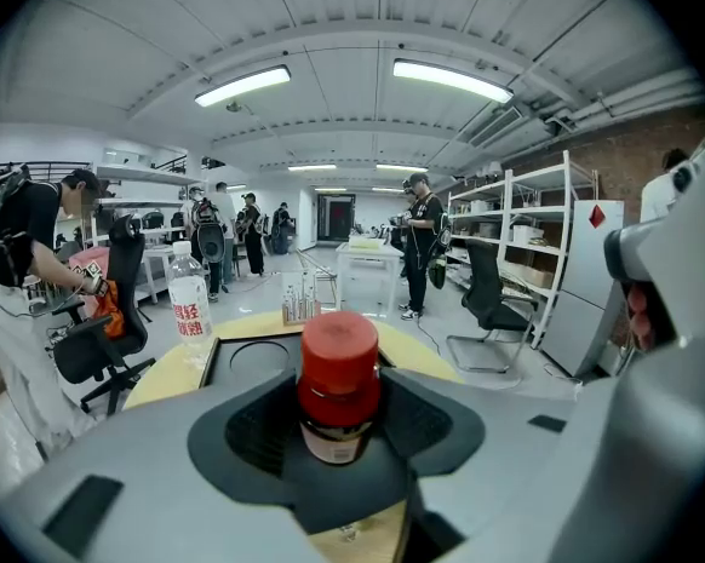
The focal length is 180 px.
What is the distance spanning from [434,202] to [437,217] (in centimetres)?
16.4

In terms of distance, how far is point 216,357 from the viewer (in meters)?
0.206

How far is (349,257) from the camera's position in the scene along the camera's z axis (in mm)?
1633

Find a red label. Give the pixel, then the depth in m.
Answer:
(189,322), 0.235 m

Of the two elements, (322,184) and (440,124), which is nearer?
(440,124)

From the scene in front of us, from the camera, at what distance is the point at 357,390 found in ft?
0.239

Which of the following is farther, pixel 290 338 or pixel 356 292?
pixel 356 292

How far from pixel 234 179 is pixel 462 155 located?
627.4 cm

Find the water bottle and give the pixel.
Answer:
(189, 289)

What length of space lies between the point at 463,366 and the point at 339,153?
481.5cm

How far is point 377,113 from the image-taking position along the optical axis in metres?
2.290

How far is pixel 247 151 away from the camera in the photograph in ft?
10.966

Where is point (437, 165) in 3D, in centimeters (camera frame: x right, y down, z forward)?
(230.2, -306.8, 418.0)

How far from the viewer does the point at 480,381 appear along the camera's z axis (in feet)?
3.771

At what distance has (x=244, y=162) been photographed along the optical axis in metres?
3.876

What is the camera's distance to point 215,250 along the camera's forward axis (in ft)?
6.022

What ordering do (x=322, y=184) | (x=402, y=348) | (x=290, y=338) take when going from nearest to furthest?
(x=290, y=338), (x=402, y=348), (x=322, y=184)

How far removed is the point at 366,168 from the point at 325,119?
223.9cm

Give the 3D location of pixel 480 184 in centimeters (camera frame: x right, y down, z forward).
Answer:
(235.2, -175.4, 277.2)
